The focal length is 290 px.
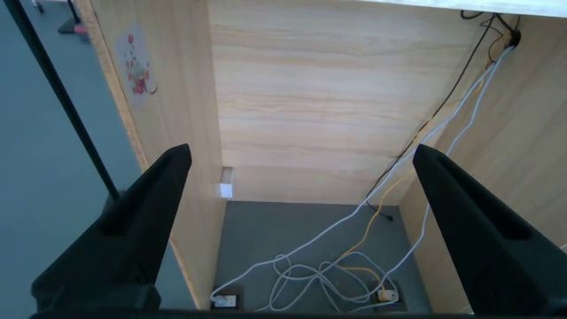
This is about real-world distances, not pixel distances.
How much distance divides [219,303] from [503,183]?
885mm

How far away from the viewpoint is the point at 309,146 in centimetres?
101.6

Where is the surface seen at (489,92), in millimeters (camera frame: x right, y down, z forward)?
(553, -204, 809)

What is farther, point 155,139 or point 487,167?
point 487,167

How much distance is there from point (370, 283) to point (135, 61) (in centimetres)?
101.2

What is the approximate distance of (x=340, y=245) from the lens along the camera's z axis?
1134 millimetres

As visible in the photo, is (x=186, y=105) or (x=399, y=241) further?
(x=399, y=241)

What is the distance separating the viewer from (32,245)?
1.06 m

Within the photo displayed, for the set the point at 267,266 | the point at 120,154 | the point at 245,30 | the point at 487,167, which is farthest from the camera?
the point at 120,154

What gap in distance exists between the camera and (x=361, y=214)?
1221 mm

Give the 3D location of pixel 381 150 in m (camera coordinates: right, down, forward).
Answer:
(0.340, -0.063, 1.044)

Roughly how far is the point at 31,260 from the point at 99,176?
0.36m

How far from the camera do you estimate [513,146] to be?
736 mm

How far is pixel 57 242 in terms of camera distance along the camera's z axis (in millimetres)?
1074

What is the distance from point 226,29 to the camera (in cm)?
73.0

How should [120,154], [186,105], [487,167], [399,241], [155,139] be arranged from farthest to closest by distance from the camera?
[120,154] → [399,241] → [487,167] → [186,105] → [155,139]

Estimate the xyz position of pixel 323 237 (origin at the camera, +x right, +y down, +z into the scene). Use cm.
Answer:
(15.5, 26.4, 114.7)

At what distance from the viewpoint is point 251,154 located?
1034mm

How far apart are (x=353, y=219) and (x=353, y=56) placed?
0.66m

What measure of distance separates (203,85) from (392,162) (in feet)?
2.37

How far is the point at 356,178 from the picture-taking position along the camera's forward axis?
1.14 meters

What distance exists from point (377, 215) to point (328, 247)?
25.8cm

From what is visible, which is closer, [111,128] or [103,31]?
[103,31]
